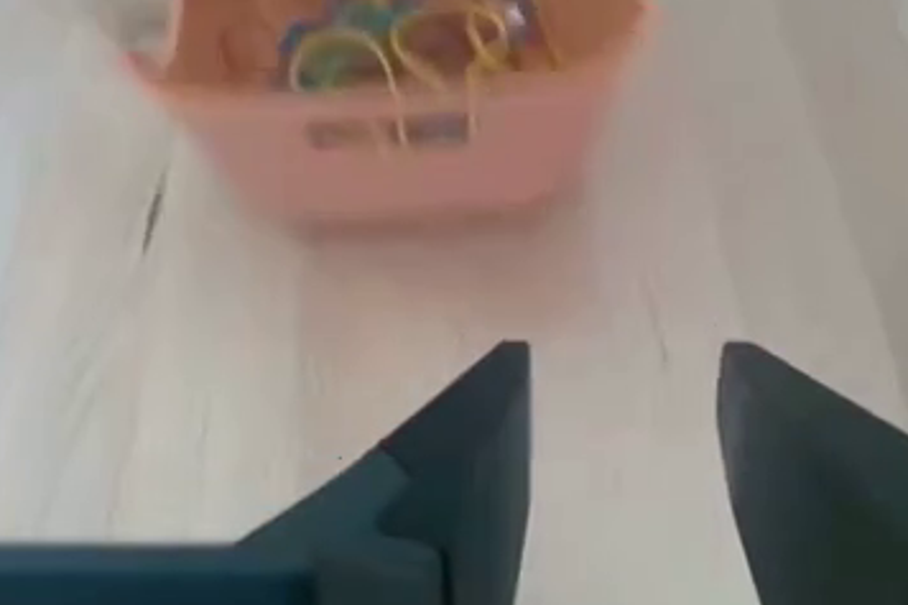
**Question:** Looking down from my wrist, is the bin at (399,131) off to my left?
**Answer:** yes

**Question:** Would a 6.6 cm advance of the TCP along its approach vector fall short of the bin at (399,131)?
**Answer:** yes

